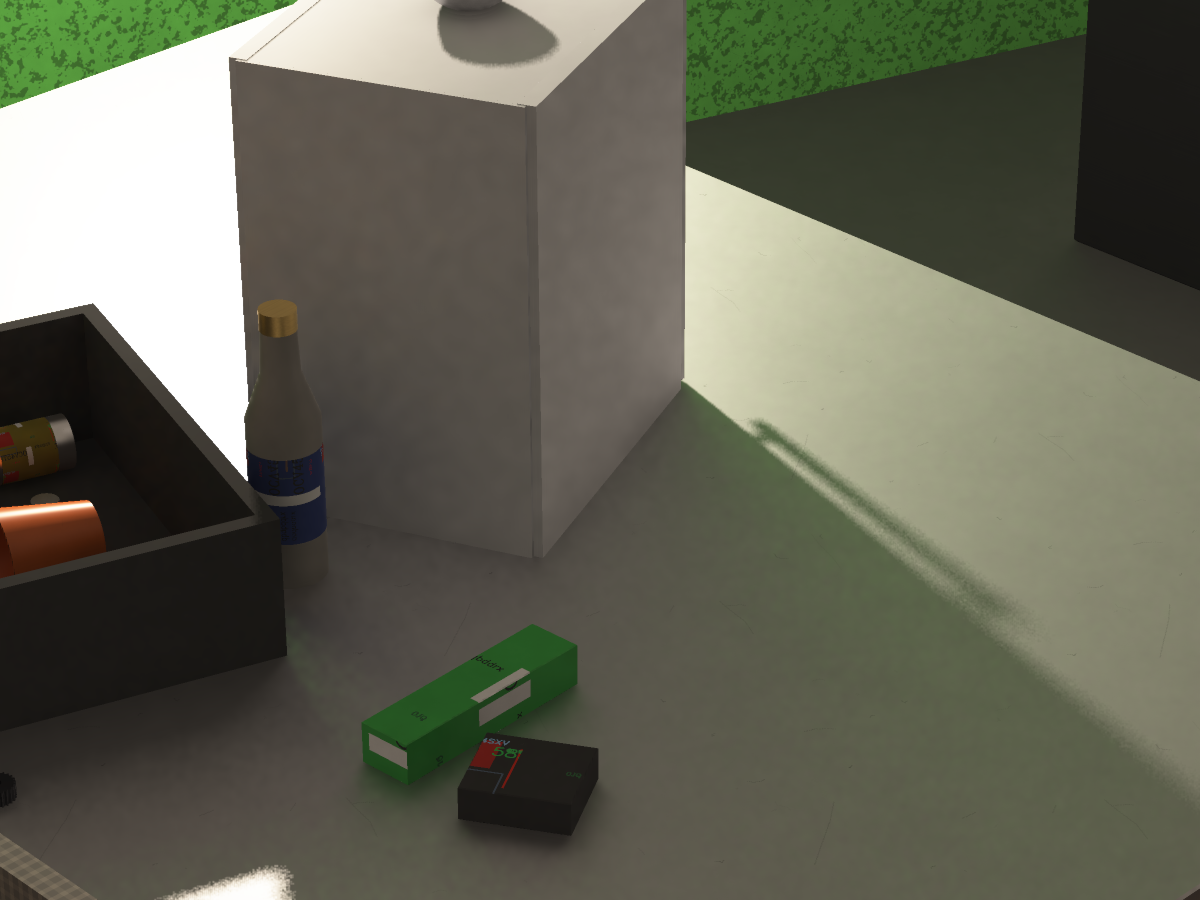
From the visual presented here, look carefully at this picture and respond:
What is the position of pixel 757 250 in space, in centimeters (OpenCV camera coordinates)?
(14.5, -18.3, 350.1)

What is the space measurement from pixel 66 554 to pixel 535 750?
440 millimetres

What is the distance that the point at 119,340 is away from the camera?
309.2cm

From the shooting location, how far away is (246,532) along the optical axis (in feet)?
9.29

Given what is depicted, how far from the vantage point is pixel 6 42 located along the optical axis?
5.18m

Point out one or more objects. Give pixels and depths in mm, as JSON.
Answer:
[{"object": "box", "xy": [528, 784], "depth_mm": 2695}, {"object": "bottle", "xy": [288, 447], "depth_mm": 2921}]

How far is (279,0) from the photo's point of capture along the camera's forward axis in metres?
5.35

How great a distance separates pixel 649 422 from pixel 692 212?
0.42 m

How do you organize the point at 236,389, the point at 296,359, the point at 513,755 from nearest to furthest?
the point at 513,755 → the point at 296,359 → the point at 236,389

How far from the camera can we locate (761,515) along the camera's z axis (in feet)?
10.10

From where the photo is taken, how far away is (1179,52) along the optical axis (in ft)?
16.85

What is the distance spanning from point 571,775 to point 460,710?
0.357 ft

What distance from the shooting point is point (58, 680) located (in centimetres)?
281.1

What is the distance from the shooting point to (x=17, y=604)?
108.88 inches

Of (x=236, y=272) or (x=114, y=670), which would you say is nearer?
(x=114, y=670)

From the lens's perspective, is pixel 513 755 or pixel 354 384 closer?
pixel 513 755

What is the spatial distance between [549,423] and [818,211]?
2.56 meters

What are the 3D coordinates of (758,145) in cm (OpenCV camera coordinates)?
(23.7, -45.5, 569.3)
